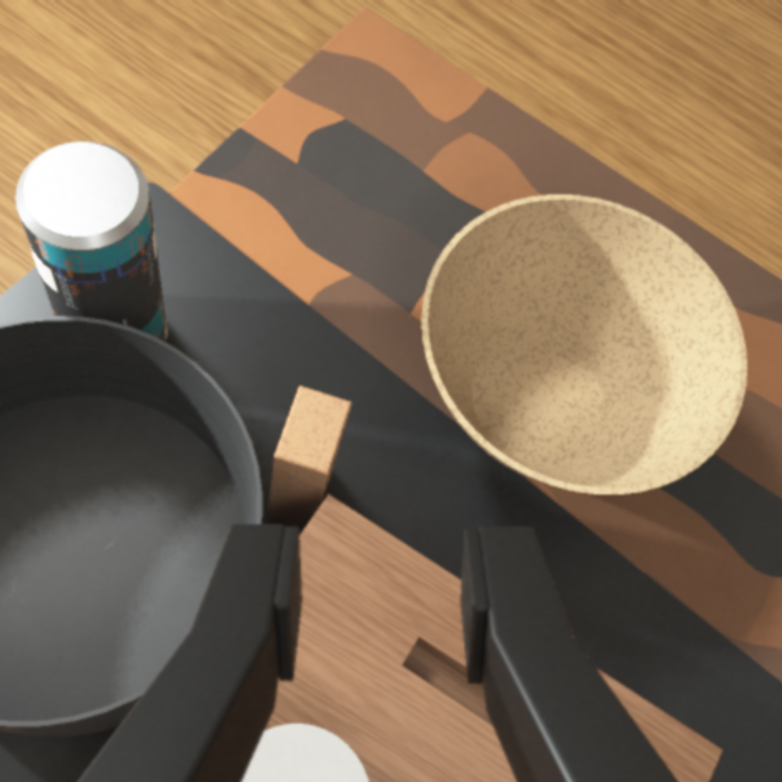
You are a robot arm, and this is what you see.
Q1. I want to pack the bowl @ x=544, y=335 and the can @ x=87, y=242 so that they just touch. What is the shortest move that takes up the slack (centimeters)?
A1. 12 cm

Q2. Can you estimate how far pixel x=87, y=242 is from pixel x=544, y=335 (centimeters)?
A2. 26 cm

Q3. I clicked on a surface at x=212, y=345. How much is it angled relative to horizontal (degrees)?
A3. 0 degrees

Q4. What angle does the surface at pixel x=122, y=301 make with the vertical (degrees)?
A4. 0 degrees

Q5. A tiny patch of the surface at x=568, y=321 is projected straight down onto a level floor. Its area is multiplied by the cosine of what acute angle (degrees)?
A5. 61 degrees

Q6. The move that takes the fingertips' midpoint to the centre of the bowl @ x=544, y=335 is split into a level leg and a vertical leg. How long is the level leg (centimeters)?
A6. 23 cm

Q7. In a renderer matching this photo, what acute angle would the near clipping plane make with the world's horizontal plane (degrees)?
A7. 25 degrees

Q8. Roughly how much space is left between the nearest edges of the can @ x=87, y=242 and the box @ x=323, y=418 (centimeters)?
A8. 9 cm

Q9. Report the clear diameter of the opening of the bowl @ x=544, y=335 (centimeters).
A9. 15 cm

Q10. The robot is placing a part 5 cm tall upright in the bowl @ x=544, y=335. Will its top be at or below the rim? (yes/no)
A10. Yes

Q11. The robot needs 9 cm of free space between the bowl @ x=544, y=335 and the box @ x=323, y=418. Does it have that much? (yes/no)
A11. No

